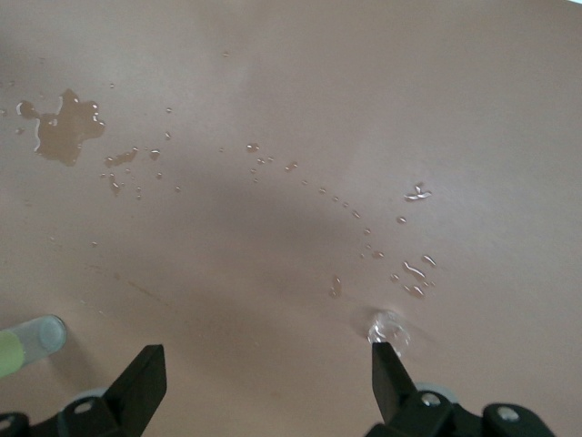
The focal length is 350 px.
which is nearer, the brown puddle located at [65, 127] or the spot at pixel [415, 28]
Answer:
The spot at pixel [415, 28].
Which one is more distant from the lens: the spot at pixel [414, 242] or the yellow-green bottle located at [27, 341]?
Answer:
The yellow-green bottle located at [27, 341].
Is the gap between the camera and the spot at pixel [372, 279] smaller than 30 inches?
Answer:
Yes.
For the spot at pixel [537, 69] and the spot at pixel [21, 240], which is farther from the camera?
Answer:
The spot at pixel [21, 240].
